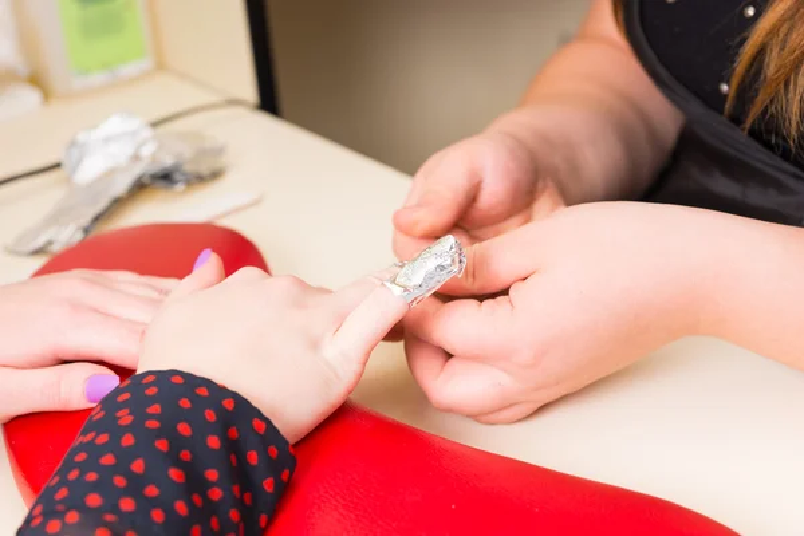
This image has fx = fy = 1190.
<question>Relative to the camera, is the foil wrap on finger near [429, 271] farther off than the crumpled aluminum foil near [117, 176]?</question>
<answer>No.</answer>
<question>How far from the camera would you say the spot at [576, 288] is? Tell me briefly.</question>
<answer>The camera sees the spot at [576, 288] at a depth of 44.2 centimetres.</answer>
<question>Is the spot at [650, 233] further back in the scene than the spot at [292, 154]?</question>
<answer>No.</answer>
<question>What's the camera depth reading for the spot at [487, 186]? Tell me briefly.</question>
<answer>The spot at [487, 186] sits 51.3 centimetres from the camera.</answer>
